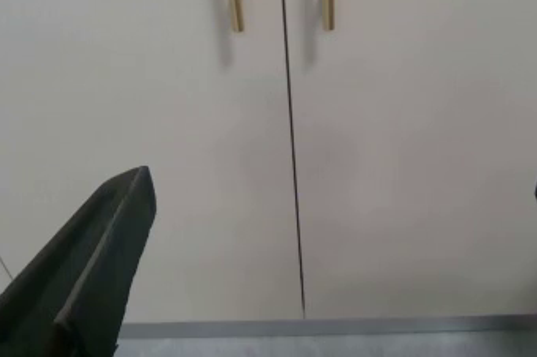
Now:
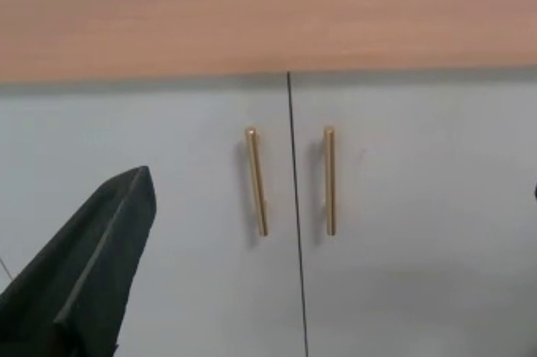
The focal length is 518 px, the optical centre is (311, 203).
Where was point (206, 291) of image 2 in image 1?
[168, 141]
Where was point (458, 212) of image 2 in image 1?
[495, 8]
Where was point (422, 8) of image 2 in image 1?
out of view
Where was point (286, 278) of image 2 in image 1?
[270, 121]
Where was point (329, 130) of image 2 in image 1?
out of view
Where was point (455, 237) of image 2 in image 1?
[489, 52]
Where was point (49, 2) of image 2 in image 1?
out of view
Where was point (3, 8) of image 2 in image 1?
out of view
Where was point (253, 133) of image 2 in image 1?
out of view
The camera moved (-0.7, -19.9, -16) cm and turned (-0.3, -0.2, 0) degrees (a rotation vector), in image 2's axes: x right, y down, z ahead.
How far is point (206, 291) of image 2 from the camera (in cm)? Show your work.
Match in image 1: (168, 141)
Lens distortion: small
With the camera's turn undone = (168, 141) rotated by (0.3, 0.2, 0) degrees = (170, 138)
Shift in y = 138 - 291 = -153 px
Pixels from centre = 138 - 203 = -65 px
Depth = (focal length × move down - pixels from centre × move ahead) / shift = (518 × (-19.9) - (-65) × (-16)) / (-153) = (-10308.2 - 1040) / (-153) = -11348.2 / (-153) = 74.2 cm
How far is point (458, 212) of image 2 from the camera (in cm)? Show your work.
Match in image 1: (495, 8)
Lens distortion: small
With the camera's turn undone = (495, 8) rotated by (0.3, 0.2, 0) degrees = (497, 5)
Shift in y = 5 - 212 = -207 px
Pixels from centre = 5 - 203 = -198 px
Depth = (focal length × move down - pixels from centre × move ahead) / shift = (518 × (-19.9) - (-198) × (-16)) / (-207) = (-10308.2 - 3168) / (-207) = -13476.2 / (-207) = 65.1 cm
